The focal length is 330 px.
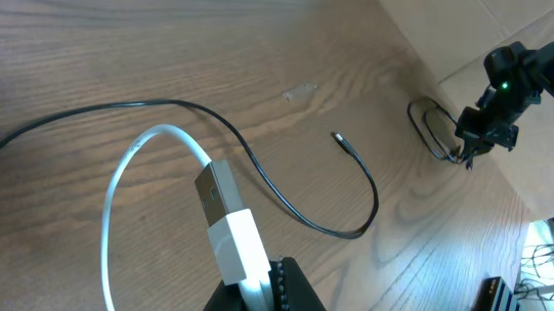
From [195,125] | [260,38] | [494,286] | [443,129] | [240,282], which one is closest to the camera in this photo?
[240,282]

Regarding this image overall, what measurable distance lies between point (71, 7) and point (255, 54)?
23.4cm

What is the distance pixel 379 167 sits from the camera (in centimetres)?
53.9

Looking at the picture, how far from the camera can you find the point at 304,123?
1.577 ft

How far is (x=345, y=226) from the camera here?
43.7cm

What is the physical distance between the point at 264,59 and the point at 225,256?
0.445 metres

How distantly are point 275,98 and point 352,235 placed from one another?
0.212m

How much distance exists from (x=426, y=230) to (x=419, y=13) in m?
0.561

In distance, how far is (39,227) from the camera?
0.802 ft

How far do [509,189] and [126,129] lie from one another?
2.836 ft

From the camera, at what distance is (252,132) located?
0.414 metres

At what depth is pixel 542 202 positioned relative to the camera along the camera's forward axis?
798 millimetres

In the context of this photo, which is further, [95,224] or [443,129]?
[443,129]

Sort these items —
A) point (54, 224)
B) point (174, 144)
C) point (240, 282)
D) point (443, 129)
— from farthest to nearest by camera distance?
point (443, 129), point (174, 144), point (54, 224), point (240, 282)

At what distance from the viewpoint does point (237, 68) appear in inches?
17.71

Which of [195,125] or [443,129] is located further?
[443,129]

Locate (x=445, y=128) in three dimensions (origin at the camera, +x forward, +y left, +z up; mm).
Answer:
(754, -377, 61)

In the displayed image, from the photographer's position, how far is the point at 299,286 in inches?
2.90

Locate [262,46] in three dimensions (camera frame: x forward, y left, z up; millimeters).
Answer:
(504, 22, 165)

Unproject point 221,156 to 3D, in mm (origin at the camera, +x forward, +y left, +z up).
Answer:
(372, 62, -1)

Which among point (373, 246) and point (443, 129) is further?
point (443, 129)

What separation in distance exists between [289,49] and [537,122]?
1.982 feet

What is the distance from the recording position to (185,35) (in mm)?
423
